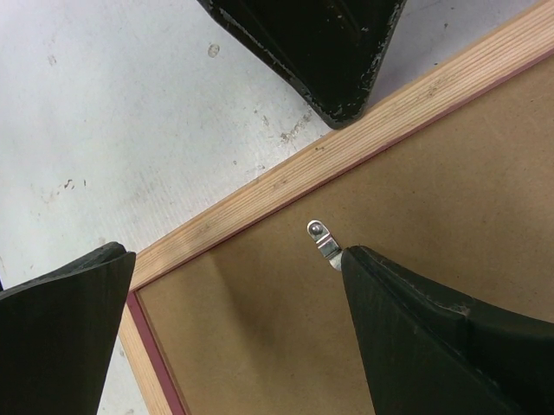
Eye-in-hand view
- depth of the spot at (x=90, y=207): 8.9 in
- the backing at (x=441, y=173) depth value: 5.6 in
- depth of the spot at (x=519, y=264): 5.4 in
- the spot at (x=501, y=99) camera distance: 5.3 in
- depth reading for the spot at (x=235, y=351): 7.1 in
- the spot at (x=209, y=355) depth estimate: 7.3 in
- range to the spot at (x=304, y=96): 5.0 in
